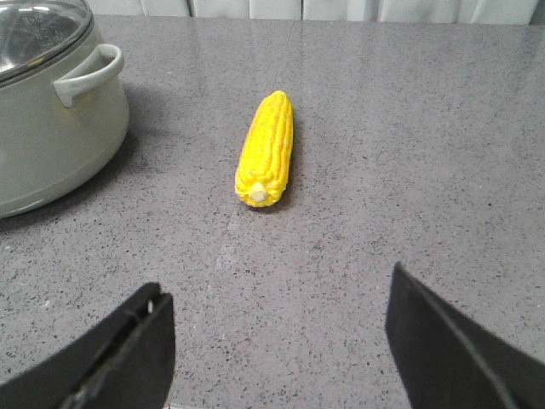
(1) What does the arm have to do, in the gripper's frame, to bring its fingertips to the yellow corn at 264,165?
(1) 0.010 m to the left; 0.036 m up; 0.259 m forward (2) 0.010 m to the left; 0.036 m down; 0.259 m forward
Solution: 2
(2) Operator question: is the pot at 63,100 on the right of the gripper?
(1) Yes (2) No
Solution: 2
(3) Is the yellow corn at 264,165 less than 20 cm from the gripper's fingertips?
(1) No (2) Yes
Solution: 1
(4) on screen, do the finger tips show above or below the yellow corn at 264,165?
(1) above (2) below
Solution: 2
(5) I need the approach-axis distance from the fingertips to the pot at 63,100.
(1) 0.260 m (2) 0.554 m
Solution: 1
